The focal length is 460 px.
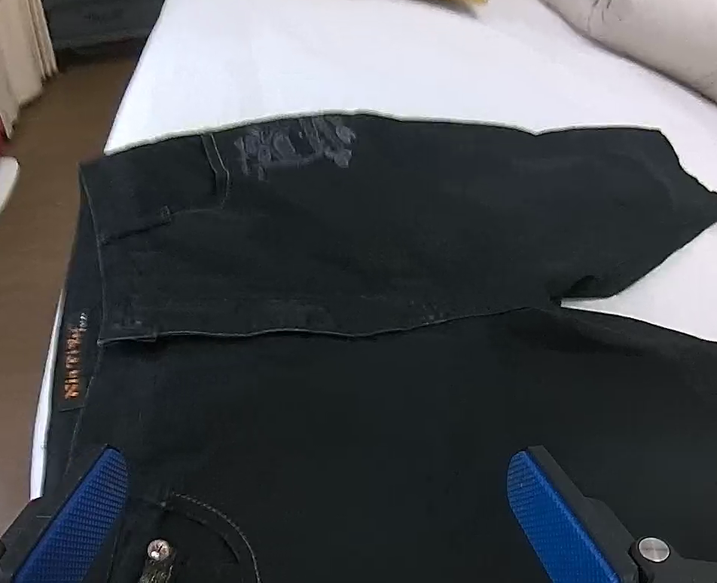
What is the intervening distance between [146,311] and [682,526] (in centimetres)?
39.5

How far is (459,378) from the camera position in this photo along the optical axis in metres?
0.28

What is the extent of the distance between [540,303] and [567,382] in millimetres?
64

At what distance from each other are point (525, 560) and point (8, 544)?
0.25m

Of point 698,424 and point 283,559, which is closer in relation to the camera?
point 283,559

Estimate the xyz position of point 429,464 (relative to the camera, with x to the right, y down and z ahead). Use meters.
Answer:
(0.041, 0.095, 0.245)

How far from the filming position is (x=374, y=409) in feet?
0.85

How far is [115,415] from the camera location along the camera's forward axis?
219mm

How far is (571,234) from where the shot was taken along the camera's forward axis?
384 mm

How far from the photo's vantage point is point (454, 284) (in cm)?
32.4

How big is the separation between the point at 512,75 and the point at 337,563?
63.1cm

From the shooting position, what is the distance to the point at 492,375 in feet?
0.94

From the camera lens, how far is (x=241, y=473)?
220mm

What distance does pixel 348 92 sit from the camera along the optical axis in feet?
1.57

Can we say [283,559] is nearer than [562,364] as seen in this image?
Yes

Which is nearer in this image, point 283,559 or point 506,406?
point 283,559

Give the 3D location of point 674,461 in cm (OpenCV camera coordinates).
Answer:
(24.0, 12.0, 27.1)

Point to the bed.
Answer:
[331, 57]
